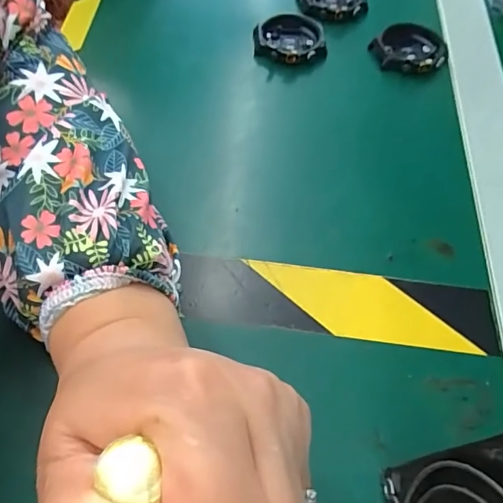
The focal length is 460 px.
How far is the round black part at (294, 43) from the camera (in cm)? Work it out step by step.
Endpoints: (253, 41), (325, 41)
True span ~ 5.8 cm
Span in the image = 325 - 253 = 72 px
Depth = focal length * true span / span in the image = 460 * 5.8 / 72 = 37.1 cm
